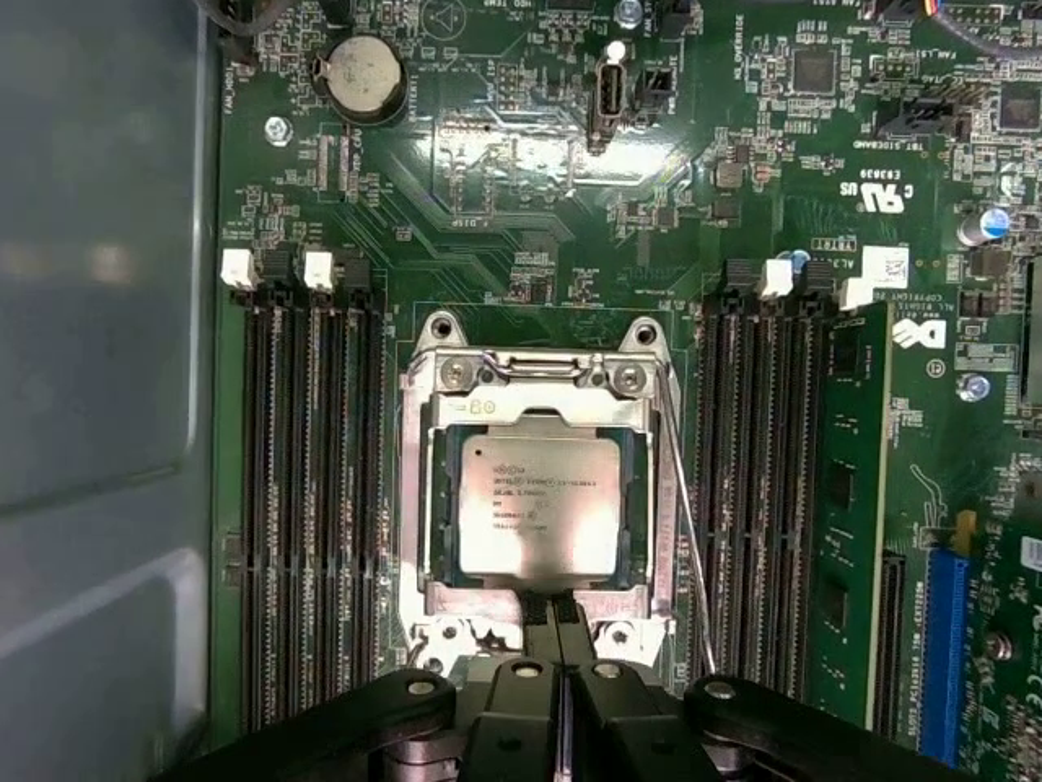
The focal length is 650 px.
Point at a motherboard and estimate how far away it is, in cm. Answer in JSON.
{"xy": [598, 281], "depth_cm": 18.1}
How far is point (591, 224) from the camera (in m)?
0.180
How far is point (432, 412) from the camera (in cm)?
17.6
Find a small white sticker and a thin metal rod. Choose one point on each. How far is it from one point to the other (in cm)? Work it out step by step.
Small white sticker: pixel (884, 264), depth ≈ 18.1 cm
Thin metal rod: pixel (663, 375), depth ≈ 17.7 cm
Difference across the image ≈ 7.1 cm
Depth difference = 18.1 - 17.7 = 0.4 cm
Distance = √(difference across the image² + depth difference²) = √(7.1² + 0.4²) = 7.1 cm
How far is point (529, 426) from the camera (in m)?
0.174
